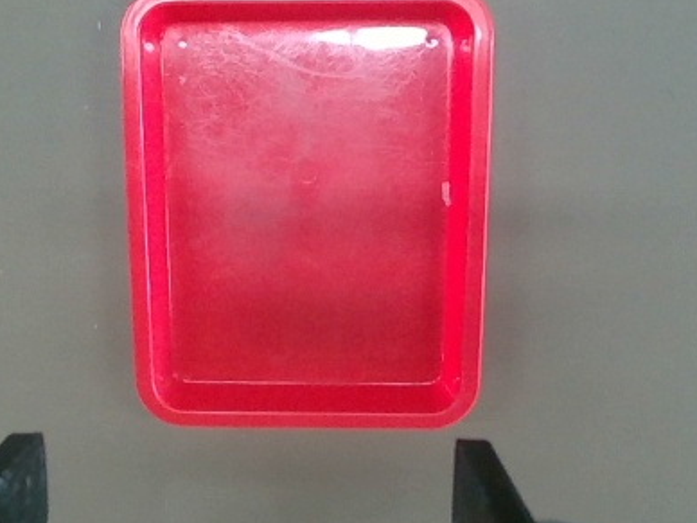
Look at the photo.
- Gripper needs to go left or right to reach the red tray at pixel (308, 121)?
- Right, as far as I can tell.
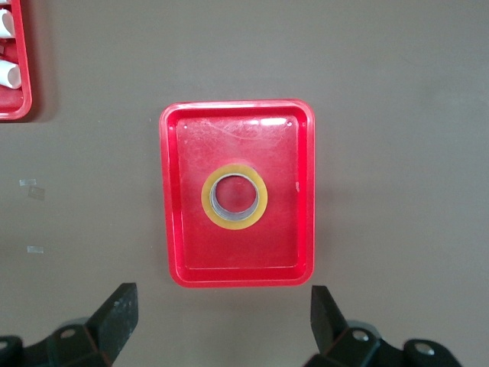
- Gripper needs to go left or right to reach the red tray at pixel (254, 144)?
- Right, as far as I can tell.
